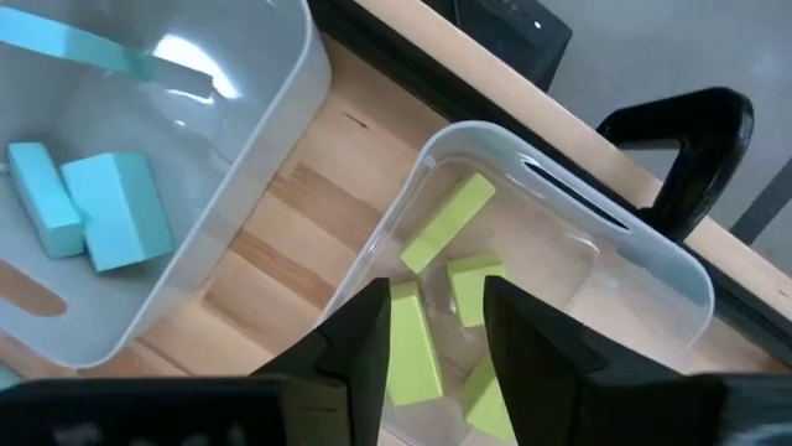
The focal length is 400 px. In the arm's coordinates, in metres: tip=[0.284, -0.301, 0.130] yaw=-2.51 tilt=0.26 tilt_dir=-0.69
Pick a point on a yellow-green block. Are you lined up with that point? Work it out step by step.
Yellow-green block: pixel (474, 191)
Going straight down, the gripper lands at: (436, 239)
Gap right in the picture ≈ 0.020 m
Gap up in the picture ≈ 0.025 m
Picture right, in the arm's axes = (cos(yaw), sin(yaw)) = (cos(-2.51), sin(-2.51)) = (-0.807, -0.590)
Picture up, in the arm's axes = (-sin(yaw), cos(yaw)) = (0.590, -0.807)
Move = gap right × picture right + gap up × picture up = 0.020 × (-0.807, -0.590) + 0.025 × (0.590, -0.807) = (-0.001, -0.032) m
New position = tip + move = (0.284, -0.301) + (-0.001, -0.032) = (0.283, -0.333) m
Distance to move = √((-0.001)² + (-0.032)²) = 0.032 m
Lined up (within 0.02 m)? 0.032 ≥ 0.02, so no
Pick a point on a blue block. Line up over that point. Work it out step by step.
Blue block: pixel (108, 179)
Going straight down, the gripper lands at: (436, 239)
Gap right in the picture ≈ -0.177 m
Gap up in the picture ≈ 0.032 m
Picture right, in the arm's axes = (cos(yaw), sin(yaw)) = (cos(-2.51), sin(-2.51)) = (-0.807, -0.590)
Picture up, in the arm's axes = (-sin(yaw), cos(yaw)) = (0.590, -0.807)
Move = gap right × picture right + gap up × picture up = -0.177 × (-0.807, -0.590) + 0.032 × (0.590, -0.807) = (0.162, 0.079) m
New position = tip + move = (0.284, -0.301) + (0.162, 0.079) = (0.446, -0.222) m
Distance to move = √(0.162² + 0.079²) = 0.180 m
Lined up before moving (within 0.02 m)? 0.180 ≥ 0.02, so no
